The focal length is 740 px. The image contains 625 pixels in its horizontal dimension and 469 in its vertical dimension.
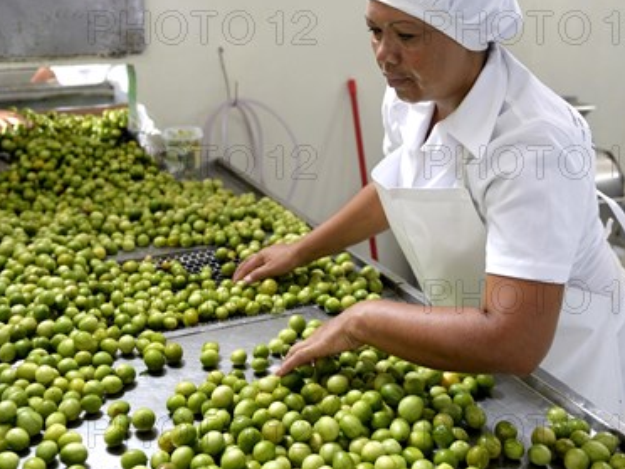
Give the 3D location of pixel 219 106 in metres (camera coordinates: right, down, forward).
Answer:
(-0.49, -0.68, 3.88)

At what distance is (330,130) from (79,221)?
192 cm

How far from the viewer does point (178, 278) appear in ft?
7.45

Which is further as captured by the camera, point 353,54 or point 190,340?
point 353,54

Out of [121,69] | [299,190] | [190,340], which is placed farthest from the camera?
[299,190]

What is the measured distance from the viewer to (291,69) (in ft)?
13.3

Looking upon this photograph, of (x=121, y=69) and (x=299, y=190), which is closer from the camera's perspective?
(x=121, y=69)

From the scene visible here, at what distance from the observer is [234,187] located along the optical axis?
11.0 feet

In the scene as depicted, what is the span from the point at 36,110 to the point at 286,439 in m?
2.51

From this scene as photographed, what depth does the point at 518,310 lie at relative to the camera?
1523 millimetres

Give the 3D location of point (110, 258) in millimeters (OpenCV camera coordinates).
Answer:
(-697, 82, 2513)

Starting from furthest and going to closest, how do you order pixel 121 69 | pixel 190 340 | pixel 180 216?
1. pixel 121 69
2. pixel 180 216
3. pixel 190 340

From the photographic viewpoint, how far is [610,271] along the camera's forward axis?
2.10 meters

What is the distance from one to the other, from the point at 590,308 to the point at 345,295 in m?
0.66

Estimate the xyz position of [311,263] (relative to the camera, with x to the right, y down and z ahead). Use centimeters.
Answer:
(0, 9, 241)

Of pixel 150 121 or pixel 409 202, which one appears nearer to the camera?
pixel 409 202

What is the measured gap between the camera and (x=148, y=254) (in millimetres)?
2550

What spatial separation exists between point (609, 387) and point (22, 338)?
160 cm

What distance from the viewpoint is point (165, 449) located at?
59.8 inches

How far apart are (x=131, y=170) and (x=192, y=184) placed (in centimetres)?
28

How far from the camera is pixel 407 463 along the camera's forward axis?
148 cm

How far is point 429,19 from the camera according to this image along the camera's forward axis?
1.65m

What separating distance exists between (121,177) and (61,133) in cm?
46
